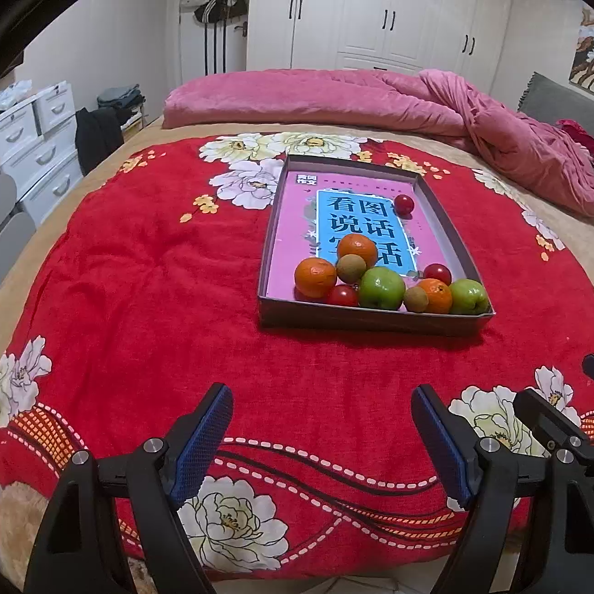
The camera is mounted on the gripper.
Q: Hey, how wide's the kiwi at (x=352, y=267)? Measure in centimeters.
A: 2.6 centimeters
Q: When you look at this photo, can you tell me which of the two, the box or the kiwi at (x=352, y=267), is positioned farther away from the camera that took it?
A: the box
Q: distance the red floral blanket at (x=141, y=310) and the box at (x=326, y=198)
Measure in centimeters.
A: 28.3 centimeters
Q: Estimate depth: the red floral blanket. Measure in centimeters.
A: 23.0 centimeters
